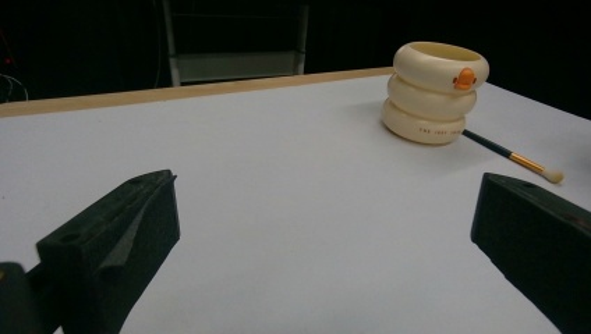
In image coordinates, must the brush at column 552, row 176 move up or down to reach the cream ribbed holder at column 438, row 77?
Up.

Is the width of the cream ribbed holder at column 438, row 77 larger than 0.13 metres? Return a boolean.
False

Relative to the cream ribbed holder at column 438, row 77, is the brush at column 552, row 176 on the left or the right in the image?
Right.

